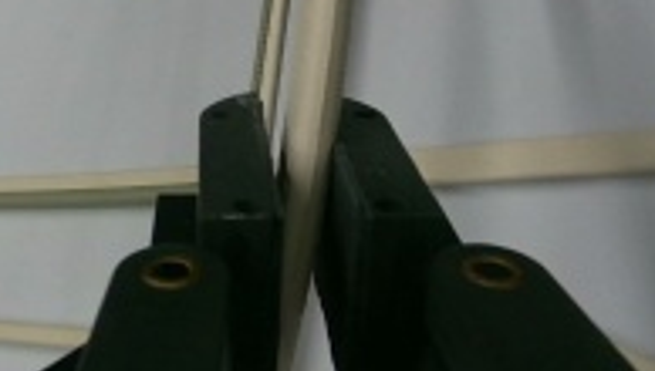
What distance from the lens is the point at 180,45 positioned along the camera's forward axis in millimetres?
276

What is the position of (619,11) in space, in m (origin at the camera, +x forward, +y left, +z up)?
(0.219, -0.083, 0.050)

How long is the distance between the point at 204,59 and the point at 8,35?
11.6cm

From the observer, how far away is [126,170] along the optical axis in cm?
25.9

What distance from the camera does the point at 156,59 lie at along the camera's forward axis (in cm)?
27.8

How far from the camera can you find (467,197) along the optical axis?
21.1cm

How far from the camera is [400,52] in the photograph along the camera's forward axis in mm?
239

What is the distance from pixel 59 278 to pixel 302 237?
18.3 cm

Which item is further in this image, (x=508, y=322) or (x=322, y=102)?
(x=322, y=102)

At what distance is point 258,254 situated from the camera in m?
0.08

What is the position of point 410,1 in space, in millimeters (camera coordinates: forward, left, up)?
(246, -27, 62)

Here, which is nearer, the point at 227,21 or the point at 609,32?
the point at 609,32

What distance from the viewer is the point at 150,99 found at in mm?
270

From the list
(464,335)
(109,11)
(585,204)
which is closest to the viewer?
(464,335)

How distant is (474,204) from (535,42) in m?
0.05

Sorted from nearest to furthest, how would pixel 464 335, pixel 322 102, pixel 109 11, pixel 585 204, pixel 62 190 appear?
pixel 464 335 → pixel 322 102 → pixel 585 204 → pixel 62 190 → pixel 109 11

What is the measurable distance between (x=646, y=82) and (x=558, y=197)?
40mm

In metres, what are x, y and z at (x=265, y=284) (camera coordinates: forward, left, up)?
(0.080, 0.007, -0.011)

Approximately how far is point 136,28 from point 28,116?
0.192ft

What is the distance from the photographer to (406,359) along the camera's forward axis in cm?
8.4

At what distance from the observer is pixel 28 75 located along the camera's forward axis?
30.2 cm

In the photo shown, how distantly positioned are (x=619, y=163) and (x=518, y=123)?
2.9 cm

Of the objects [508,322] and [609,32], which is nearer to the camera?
[508,322]
